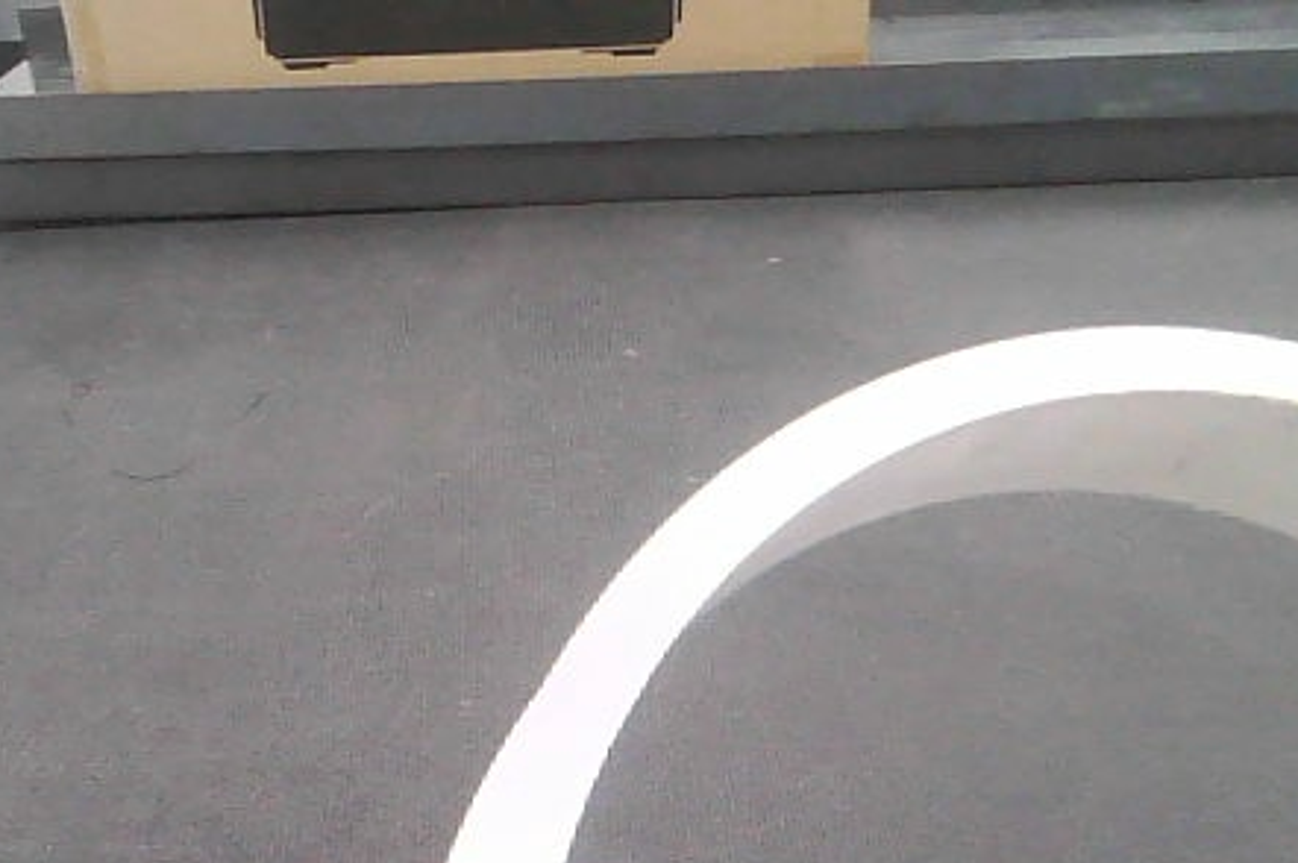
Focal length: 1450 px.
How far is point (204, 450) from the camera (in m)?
0.692
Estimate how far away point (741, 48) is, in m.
0.879
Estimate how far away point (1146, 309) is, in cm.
77.1
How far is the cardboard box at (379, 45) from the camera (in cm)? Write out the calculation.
Physical size ≈ 48.5 cm
Edges: (71, 45), (864, 45)
Size in pixels = 864 − 71 = 793 px
Distance from the camera = focal length × physical size ÷ size in pixels = 1450 × 48.5 ÷ 793 = 88.7 cm
